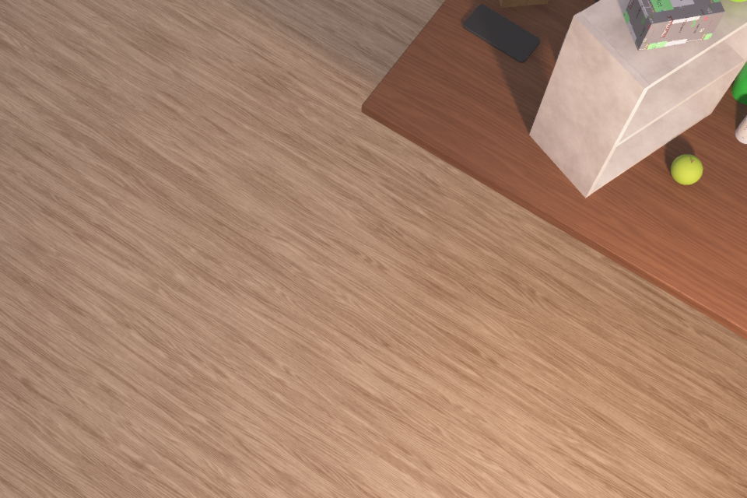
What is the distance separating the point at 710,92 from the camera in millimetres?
1944

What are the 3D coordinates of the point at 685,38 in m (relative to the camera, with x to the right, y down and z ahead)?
(0.512, -0.345, 1.584)

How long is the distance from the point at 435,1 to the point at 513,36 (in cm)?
102.3

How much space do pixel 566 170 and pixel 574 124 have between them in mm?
138

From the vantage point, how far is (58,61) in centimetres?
285.2

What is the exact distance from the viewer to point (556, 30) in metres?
2.068

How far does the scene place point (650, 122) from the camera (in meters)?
1.754

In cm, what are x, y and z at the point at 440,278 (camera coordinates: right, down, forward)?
(18.1, 8.1, 262.4)

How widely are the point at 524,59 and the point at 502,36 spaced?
7.3 cm

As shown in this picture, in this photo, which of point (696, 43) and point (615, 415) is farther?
point (615, 415)

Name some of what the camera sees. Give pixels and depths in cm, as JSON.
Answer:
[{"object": "phone", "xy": [501, 33], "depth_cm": 204.7}]

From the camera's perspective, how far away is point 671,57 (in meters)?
1.584

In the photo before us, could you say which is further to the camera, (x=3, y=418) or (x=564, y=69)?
(x=3, y=418)

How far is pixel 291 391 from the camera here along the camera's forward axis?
2474 mm

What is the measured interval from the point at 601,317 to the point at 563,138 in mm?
885

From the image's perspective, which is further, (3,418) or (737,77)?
(3,418)

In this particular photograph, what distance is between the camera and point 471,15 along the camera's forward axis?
2.063 m

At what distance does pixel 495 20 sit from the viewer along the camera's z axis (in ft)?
6.761
